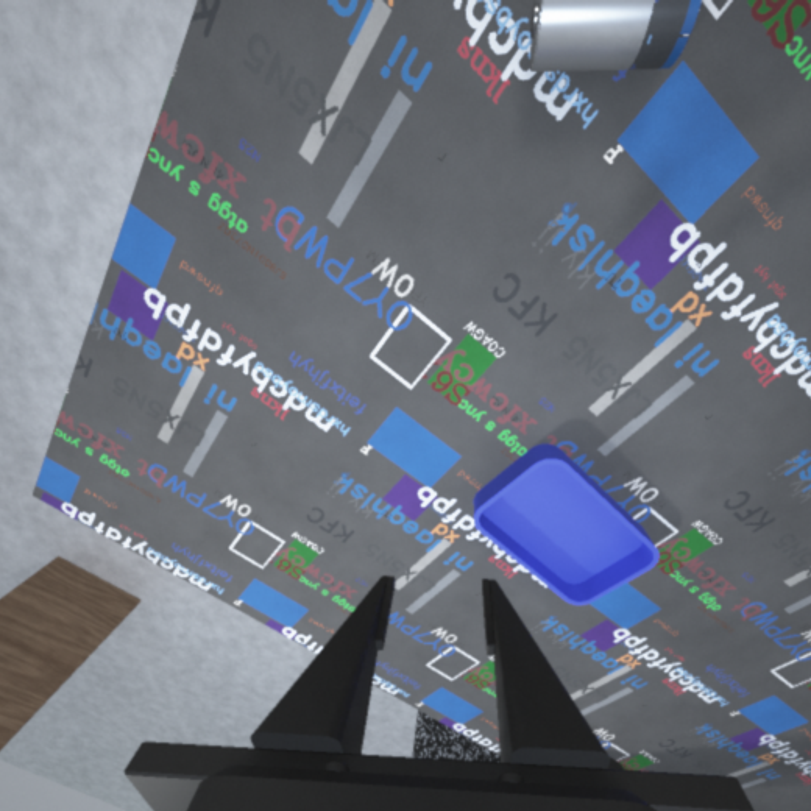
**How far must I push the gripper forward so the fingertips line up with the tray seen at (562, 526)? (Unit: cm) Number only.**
9.6

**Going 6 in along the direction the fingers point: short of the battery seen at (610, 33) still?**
no

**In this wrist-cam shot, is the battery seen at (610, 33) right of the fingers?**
yes

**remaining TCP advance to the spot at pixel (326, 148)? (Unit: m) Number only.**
0.106

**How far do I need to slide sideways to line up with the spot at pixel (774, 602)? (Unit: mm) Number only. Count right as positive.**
225

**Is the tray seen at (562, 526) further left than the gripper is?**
no

